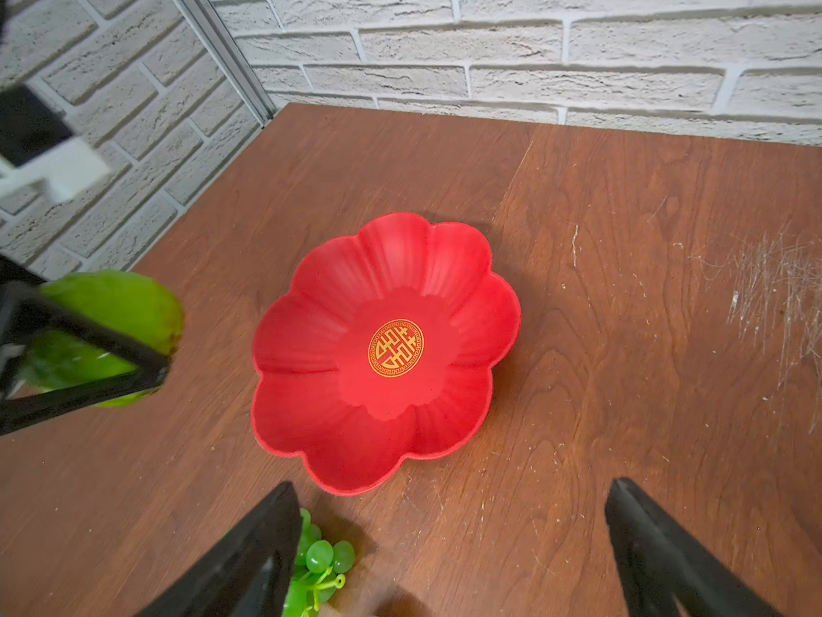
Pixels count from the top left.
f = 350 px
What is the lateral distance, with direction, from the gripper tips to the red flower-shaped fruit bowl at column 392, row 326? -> Should be 6 cm to the left.
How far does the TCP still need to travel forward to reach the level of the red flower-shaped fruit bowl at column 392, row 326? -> Estimated 26 cm.
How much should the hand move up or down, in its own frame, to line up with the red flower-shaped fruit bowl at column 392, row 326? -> Go 10 cm down.
